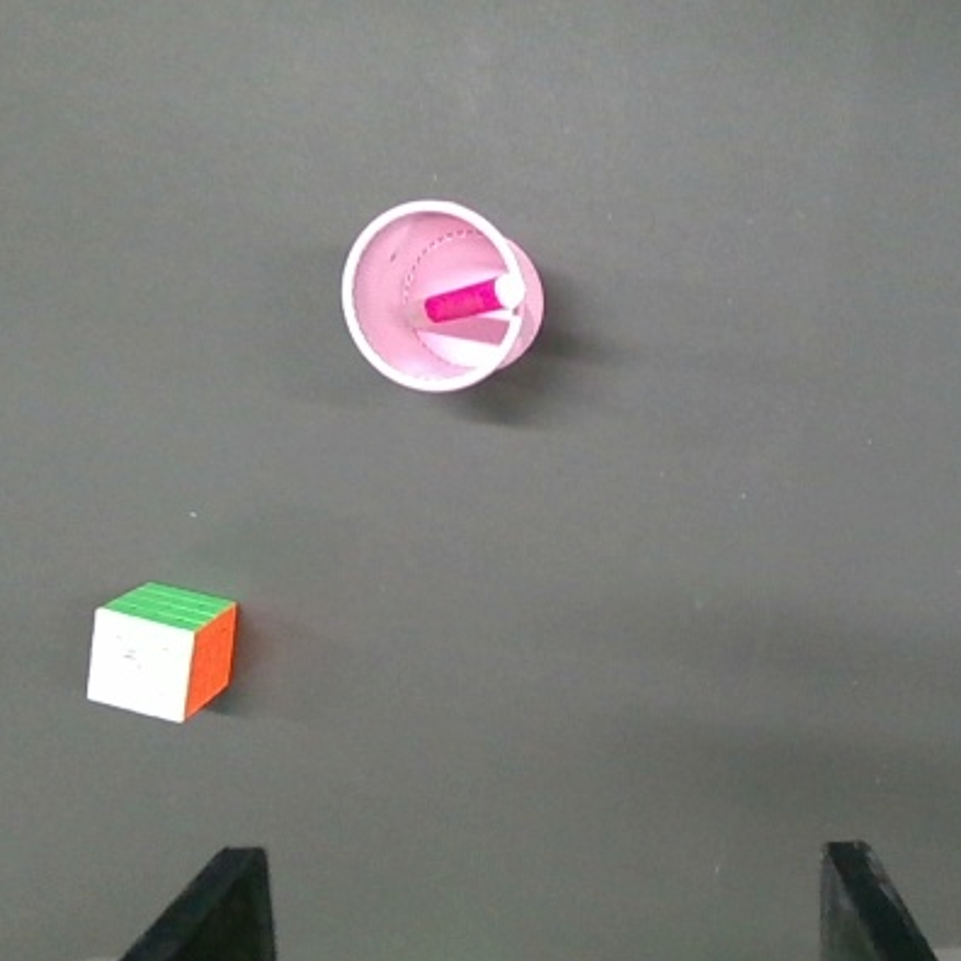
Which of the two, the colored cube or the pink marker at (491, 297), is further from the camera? the colored cube
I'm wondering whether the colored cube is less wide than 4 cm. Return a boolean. false
